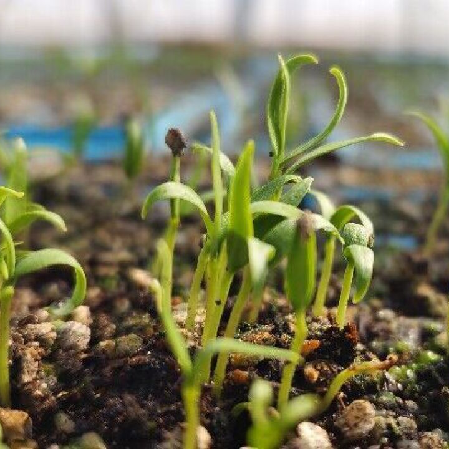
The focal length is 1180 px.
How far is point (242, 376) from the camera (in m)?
0.15
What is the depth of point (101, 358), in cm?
16.3
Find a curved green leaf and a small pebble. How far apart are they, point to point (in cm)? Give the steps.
Curved green leaf: at (239, 211), depth: about 14.2 cm
Small pebble: at (10, 421), depth: about 14.7 cm
Gap in the image plane: about 3.9 cm
Depth gap = 14.7 - 14.2 = 0.5 cm
Total distance = sqrt(gap in the image plane^2 + depth gap^2) = sqrt(3.9^2 + 0.5^2) = 3.9 cm
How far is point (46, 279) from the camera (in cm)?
20.0
